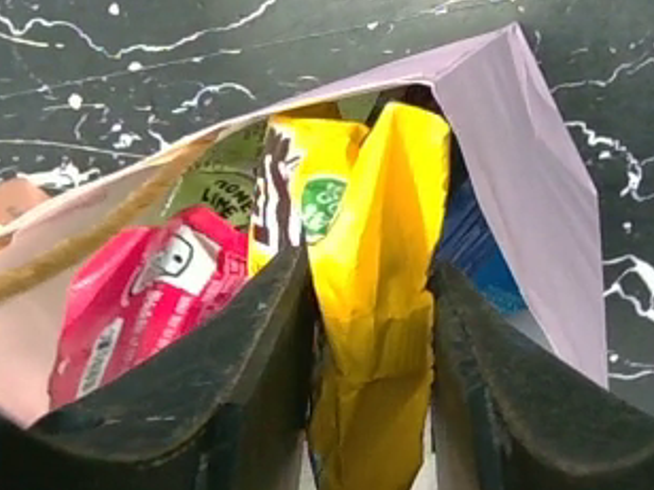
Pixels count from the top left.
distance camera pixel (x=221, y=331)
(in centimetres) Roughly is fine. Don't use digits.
Eleven centimetres
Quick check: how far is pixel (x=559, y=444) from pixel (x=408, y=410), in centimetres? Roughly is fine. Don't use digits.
Six centimetres
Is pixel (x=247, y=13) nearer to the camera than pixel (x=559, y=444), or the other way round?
Pixel (x=559, y=444)
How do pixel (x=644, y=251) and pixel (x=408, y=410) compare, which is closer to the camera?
Pixel (x=408, y=410)
